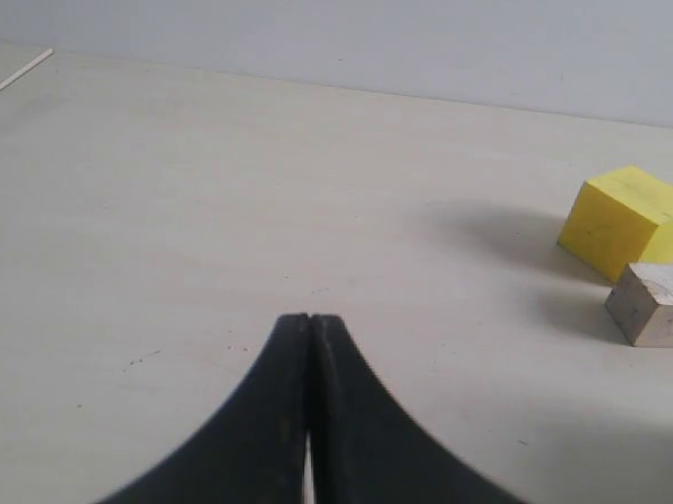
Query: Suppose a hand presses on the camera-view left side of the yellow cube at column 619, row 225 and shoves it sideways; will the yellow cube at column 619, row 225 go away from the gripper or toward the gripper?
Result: away from the gripper
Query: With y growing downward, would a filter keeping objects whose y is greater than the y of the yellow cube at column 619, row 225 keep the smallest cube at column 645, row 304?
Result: yes
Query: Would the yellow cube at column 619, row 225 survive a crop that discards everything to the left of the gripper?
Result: yes
